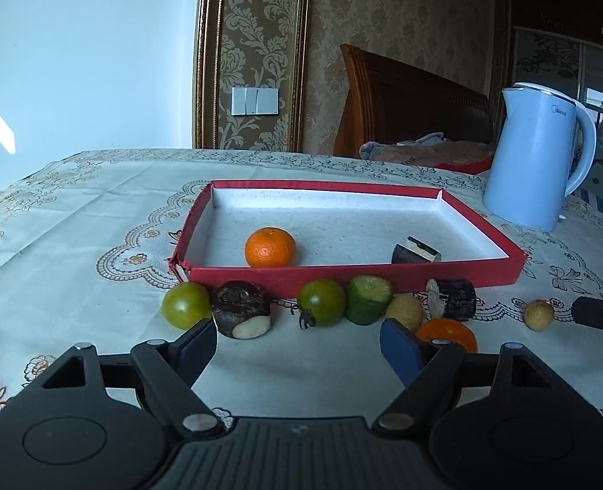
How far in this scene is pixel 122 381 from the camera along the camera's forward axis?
8.5cm

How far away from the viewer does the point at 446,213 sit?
0.43 meters

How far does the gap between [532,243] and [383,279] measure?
29.9 cm

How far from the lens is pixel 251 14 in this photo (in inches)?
33.70

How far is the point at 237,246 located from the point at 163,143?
28.92 inches

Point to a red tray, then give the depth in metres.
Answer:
(347, 275), 0.246 metres

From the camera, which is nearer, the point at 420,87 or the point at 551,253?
the point at 551,253

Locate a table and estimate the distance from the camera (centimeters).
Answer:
(57,224), 33.3 centimeters

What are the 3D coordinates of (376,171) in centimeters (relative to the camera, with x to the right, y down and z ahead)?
(14.9, -14.5, 63.8)

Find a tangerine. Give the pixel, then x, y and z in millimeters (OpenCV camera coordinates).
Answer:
(270, 247), at (-25, 2, 266)

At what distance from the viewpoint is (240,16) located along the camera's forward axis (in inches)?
32.92

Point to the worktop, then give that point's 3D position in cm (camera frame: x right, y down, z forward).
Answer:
(80, 224), at (-26.8, -2.5, 34.0)

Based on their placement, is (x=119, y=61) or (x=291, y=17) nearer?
(x=119, y=61)

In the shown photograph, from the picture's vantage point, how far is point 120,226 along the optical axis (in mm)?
343

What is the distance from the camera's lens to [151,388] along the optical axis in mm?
70

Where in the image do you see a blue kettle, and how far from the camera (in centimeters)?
(535,157), 41.9 centimeters

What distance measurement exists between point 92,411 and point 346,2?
150.9 cm

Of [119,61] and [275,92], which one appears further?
[275,92]

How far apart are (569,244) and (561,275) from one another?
140mm

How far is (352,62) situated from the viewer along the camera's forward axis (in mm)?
1188

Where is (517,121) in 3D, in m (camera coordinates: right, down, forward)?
(0.348, -0.199, 0.428)

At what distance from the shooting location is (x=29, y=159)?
2.215ft
